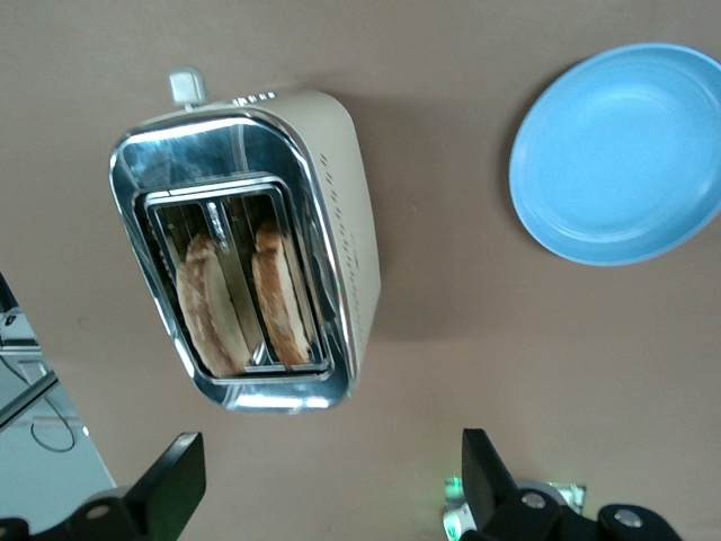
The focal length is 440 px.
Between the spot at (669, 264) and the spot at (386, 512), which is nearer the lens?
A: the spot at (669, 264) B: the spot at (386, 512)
A
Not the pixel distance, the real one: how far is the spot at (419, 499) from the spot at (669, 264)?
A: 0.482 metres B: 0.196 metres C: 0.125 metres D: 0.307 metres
A
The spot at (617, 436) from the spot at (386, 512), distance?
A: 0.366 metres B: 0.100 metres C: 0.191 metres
A
